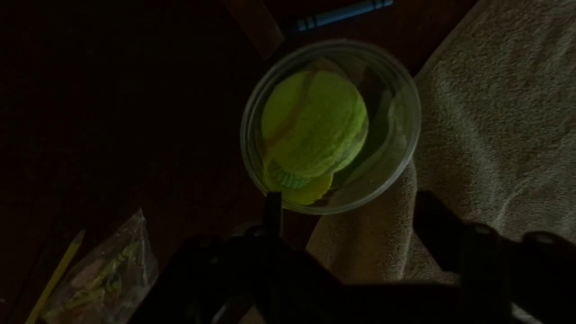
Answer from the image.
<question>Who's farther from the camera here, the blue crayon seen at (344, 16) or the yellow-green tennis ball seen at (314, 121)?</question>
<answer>blue crayon</answer>
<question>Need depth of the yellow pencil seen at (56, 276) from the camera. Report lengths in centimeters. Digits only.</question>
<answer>30.9</answer>
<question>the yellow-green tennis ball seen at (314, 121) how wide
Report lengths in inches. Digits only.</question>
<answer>2.2</answer>
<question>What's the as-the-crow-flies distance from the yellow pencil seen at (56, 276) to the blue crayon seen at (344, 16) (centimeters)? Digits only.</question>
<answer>34.3</answer>
